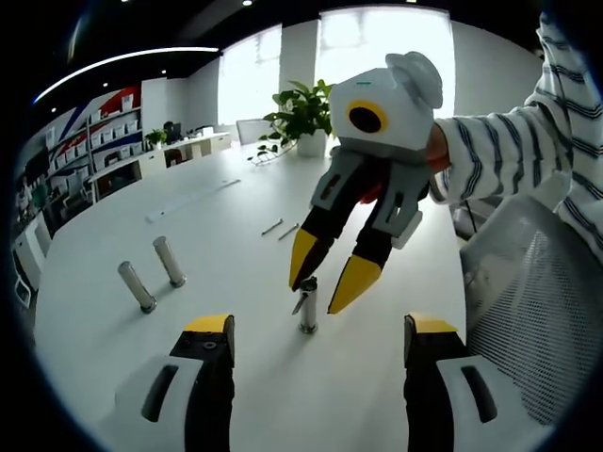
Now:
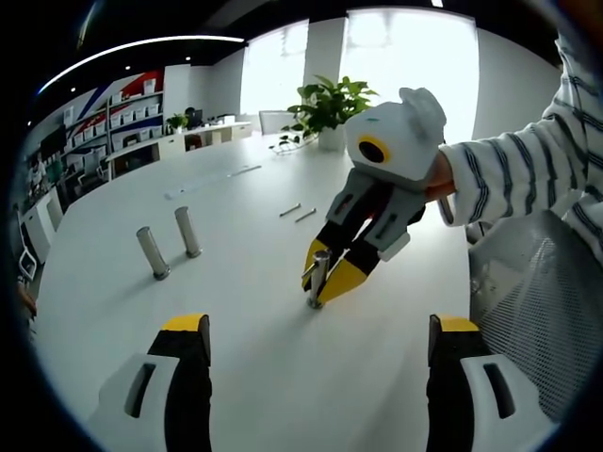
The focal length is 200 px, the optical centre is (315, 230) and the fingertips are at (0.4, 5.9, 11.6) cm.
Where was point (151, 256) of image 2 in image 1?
[135, 290]
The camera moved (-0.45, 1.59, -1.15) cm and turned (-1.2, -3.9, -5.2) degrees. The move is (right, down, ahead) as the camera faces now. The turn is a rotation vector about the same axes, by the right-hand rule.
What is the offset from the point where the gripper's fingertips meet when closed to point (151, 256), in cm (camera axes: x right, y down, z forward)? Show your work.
In image 1: (135, 290)
Lens distortion: too large to triangulate
Depth ≈ 17.0 cm
Right of the camera ≈ -18.7 cm
Down from the camera ≈ 3.0 cm
From the fingertips = (right, down, depth) - fingertips = (-18.7, 3.0, 17.0) - (0.4, 5.9, 11.6) = (-19.1, -2.9, 5.4) cm
Between the fingers? no
